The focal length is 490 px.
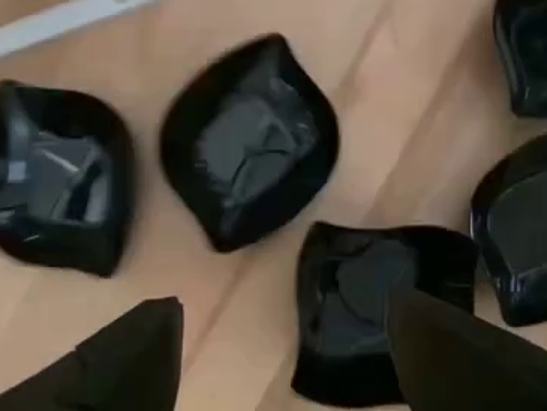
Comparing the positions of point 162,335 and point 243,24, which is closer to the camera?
point 162,335

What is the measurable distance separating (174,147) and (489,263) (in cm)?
17.0

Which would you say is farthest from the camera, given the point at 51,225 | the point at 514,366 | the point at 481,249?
the point at 481,249

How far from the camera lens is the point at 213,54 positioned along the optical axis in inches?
10.60

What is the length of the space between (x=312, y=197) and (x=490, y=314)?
4.71 inches

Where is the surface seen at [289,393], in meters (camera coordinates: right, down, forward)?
(0.009, 0.104, 0.267)

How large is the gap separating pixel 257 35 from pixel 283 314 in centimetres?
15.5

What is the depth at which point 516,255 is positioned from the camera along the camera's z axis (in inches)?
10.07

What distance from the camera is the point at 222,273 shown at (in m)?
0.265

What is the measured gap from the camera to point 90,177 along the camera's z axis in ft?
0.770

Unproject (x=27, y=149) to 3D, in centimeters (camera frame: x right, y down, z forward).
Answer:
(-12.3, -2.8, 23.4)

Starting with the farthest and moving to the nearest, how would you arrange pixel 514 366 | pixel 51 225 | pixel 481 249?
1. pixel 481 249
2. pixel 51 225
3. pixel 514 366

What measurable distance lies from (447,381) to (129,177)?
19.5 centimetres

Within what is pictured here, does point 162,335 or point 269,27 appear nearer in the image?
point 162,335

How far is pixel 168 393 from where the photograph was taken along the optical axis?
90mm

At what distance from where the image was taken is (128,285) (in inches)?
10.23

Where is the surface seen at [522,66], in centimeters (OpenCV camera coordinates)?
(12.4, -6.9, 25.4)

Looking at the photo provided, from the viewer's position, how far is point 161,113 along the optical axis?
265 mm

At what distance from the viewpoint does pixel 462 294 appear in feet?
0.821

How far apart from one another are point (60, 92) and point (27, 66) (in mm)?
40

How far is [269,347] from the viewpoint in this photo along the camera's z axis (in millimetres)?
266

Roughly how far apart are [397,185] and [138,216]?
0.474 ft

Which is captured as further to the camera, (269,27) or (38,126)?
(269,27)
